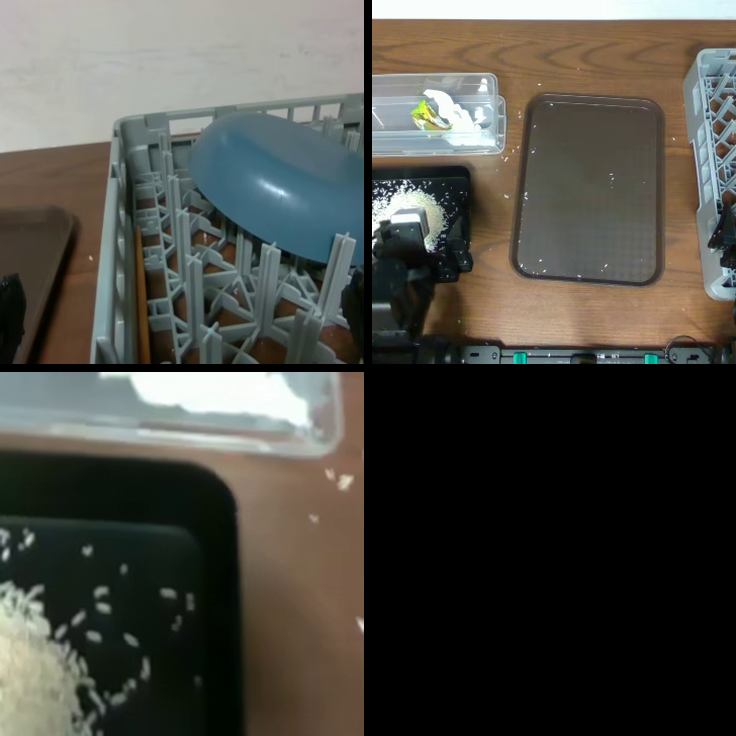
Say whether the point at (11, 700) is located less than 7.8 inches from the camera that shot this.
no
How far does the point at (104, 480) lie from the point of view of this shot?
11.8 inches
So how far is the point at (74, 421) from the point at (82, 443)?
0.5 inches
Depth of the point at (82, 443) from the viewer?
13.5 inches
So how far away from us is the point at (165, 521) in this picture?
12.5 inches
